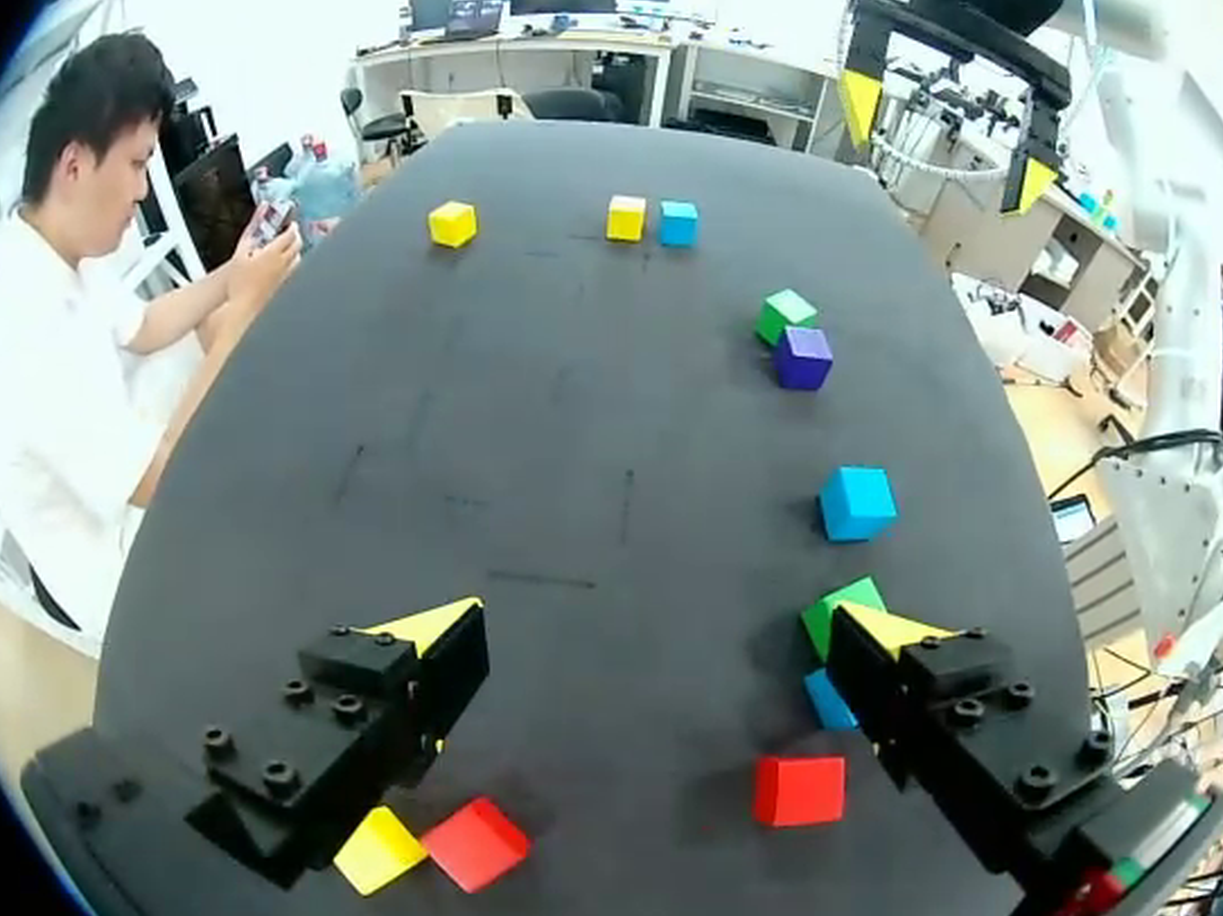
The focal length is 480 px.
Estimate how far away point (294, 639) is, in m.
0.175
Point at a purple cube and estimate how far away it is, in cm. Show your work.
Pixel: (802, 350)
Edges: (803, 328), (803, 389)
Span in pixels = 389 - 328 = 61 px
Real span ≈ 4.1 cm
Depth = focal length * real span / span in pixels = 480 * 4.1 / 61 = 32.3 cm
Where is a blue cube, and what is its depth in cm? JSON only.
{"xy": [856, 501], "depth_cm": 23.3}
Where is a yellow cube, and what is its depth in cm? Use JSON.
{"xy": [450, 222], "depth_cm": 35.4}
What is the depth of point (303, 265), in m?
0.352
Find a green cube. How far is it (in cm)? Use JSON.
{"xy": [786, 310], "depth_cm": 31.9}
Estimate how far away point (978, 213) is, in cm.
142.9
